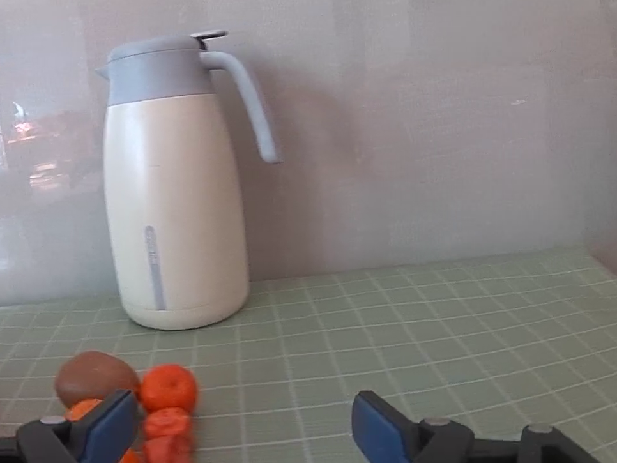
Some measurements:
the kiwi distance to camera = 295 mm.
direct distance the tangerine at (167, 387)–the kiwi at (96, 375) = 48 mm.
the tangerine width (real) = 38 mm.
